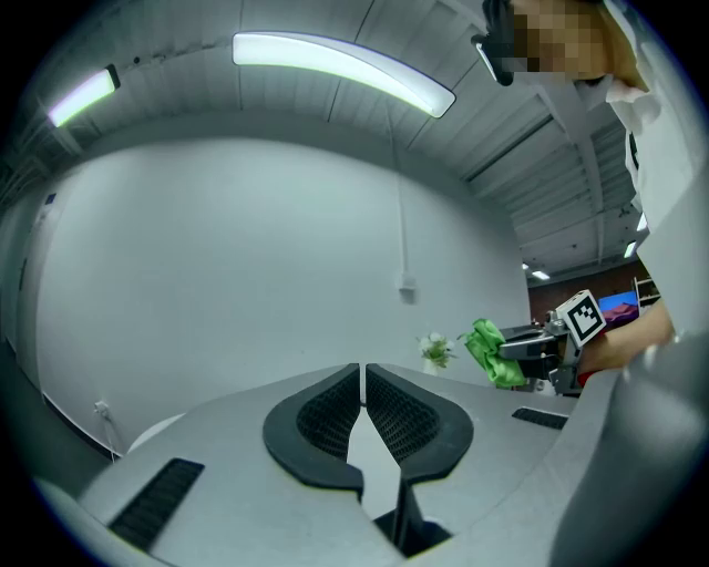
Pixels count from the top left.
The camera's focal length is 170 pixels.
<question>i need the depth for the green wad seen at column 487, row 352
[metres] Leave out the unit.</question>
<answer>0.236</answer>
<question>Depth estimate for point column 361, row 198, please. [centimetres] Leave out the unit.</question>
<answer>90.6</answer>
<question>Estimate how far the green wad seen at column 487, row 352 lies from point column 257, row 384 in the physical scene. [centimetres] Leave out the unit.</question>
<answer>80.1</answer>
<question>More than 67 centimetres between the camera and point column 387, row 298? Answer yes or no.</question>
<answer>Yes</answer>
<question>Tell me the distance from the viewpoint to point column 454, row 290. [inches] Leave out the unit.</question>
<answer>40.3</answer>
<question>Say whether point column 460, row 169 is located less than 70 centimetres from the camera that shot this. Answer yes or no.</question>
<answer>No</answer>
